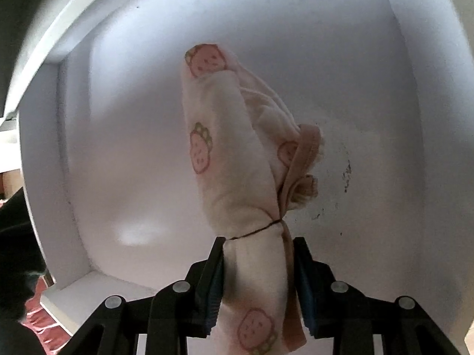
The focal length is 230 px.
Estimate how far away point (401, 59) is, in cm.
10.3
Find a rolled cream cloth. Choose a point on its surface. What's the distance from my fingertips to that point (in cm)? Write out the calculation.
Where the fingertips would meet: pixel (260, 244), depth ~ 12.9 cm
Rolled cream cloth: pixel (223, 146), depth ~ 8.4 cm
Ahead = object depth - fingertip depth = 8.4 - 12.9 = -4.5 cm
Right of the fingertips ~ -1.4 cm
Down from the fingertips ~ -4.9 cm
Straight-line distance = sqrt(ahead**2 + right**2 + down**2) = sqrt((-4.5)**2 + (-1.4)**2 + (-4.9)**2) = 6.8 cm
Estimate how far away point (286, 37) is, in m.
0.12
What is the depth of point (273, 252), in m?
0.09
